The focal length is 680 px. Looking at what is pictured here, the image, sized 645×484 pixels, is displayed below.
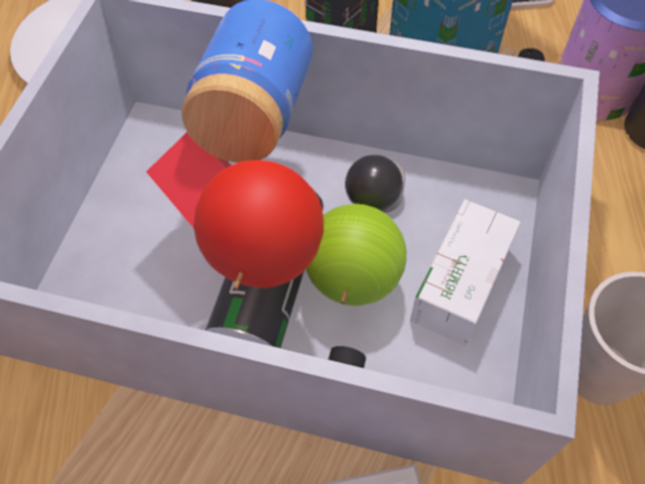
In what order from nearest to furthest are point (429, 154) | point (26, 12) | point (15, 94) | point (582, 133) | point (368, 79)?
point (582, 133) < point (368, 79) < point (429, 154) < point (15, 94) < point (26, 12)

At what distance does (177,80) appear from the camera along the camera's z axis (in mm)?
578

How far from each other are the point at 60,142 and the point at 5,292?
0.160 meters

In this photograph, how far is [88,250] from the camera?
0.538m

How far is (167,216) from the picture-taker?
1.818 feet

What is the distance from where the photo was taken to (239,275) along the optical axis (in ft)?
1.312

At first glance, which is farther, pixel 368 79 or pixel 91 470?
pixel 368 79

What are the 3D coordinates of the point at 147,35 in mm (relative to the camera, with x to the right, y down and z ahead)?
(-139, -163, 542)

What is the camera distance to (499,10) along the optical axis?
1.901ft

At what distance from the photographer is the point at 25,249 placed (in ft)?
1.621

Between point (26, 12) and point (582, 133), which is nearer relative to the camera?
point (582, 133)

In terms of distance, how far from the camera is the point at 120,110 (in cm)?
59.2

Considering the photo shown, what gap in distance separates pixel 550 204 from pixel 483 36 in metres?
0.184

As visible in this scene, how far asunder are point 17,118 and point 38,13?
0.261 metres

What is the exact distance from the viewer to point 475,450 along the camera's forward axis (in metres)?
0.402

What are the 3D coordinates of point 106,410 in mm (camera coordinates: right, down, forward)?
(-150, 117, 475)

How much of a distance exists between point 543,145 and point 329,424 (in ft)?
0.897
